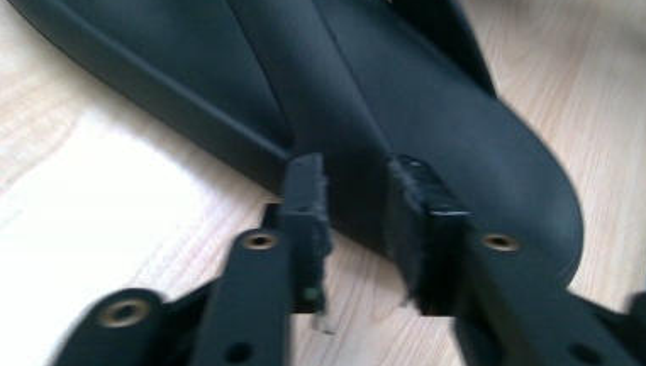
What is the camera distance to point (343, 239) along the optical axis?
147mm

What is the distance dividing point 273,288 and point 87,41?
11.4cm

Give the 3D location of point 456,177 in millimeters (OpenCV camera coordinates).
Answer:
(49, -2, 135)

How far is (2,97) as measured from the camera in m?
0.122

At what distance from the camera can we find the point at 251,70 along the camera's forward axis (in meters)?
0.131

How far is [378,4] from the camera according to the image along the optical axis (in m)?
0.161

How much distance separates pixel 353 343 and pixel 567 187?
117 millimetres

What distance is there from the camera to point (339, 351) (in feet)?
0.436

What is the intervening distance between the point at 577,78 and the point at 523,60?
4.6 centimetres

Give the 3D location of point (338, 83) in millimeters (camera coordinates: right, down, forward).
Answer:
(4, -27, 100)

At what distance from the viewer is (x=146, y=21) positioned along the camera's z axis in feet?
0.415

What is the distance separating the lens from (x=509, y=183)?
0.146 meters

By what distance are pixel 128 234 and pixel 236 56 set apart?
0.072 meters

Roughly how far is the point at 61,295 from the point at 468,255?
116 mm

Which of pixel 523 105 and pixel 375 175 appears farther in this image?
pixel 523 105

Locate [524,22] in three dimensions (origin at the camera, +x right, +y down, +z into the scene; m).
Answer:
(0.133, -0.106, 0.242)

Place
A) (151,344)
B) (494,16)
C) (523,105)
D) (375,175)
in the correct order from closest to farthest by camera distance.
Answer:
(151,344), (375,175), (523,105), (494,16)

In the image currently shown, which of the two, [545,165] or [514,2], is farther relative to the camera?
[514,2]

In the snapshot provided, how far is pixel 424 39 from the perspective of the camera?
0.534ft

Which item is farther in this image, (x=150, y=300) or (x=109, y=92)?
(x=109, y=92)

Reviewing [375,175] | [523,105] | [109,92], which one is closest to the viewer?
[375,175]

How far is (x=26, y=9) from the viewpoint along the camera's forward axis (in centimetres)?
12.4
